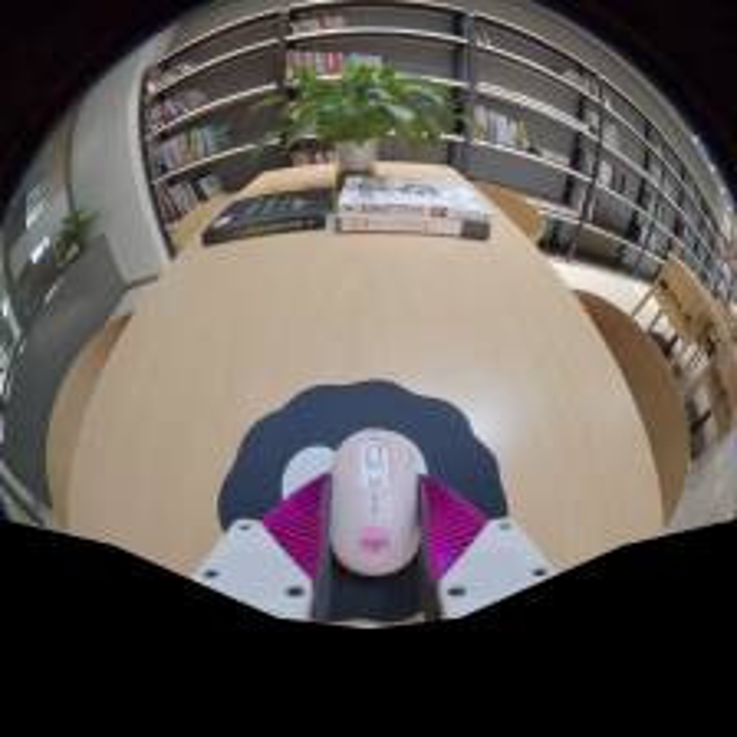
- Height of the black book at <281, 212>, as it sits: 1.2 inches
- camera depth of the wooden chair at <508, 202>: 29.9 inches
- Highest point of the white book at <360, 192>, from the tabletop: 2.1 inches
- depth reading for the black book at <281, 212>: 18.0 inches
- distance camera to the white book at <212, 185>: 61.0 inches
